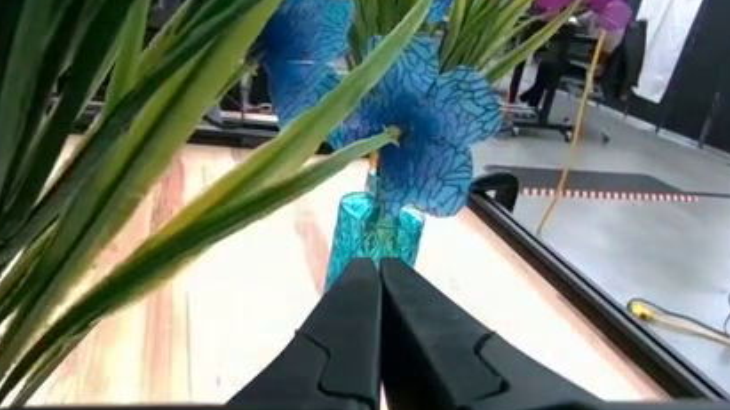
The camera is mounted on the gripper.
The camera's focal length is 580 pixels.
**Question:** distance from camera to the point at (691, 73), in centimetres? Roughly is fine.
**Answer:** 440cm.

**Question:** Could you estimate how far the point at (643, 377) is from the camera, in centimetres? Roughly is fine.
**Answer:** 41cm.

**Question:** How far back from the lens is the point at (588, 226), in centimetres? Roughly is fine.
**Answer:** 295cm.

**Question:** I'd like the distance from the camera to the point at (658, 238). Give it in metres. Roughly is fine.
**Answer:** 2.98m.

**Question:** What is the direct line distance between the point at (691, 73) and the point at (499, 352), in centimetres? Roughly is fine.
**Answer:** 505cm.

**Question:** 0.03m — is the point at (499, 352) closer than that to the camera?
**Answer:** No.

